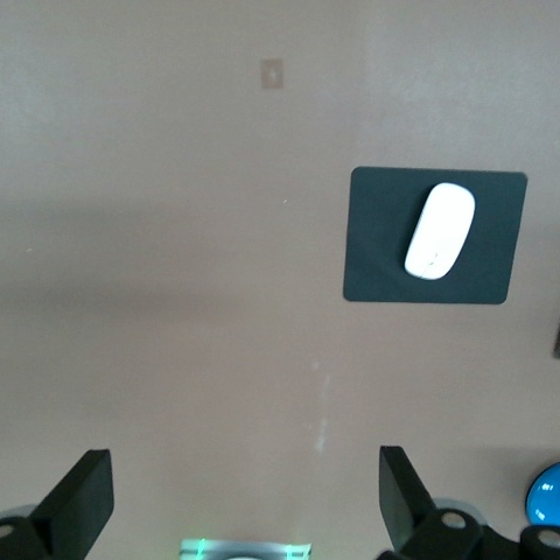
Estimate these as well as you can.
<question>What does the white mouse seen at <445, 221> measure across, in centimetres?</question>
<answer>5.9cm</answer>
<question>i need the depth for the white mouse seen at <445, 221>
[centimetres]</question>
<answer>51.3cm</answer>
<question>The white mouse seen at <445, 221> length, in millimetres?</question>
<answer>112mm</answer>
